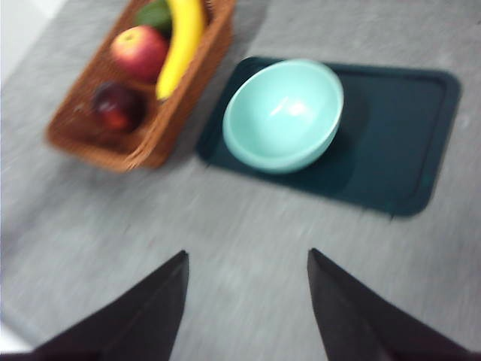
> Point to the plum.
(116, 107)
> What gripper opening do I need for the red-orange fruit, in inches? Round it. Number only.
3
> I'd like the distance from the camera to the yellow banana. Use inches. Round it. Number only.
17
> Locate the basket and estimate the distance from the camera (inches).
(146, 147), 15 inches
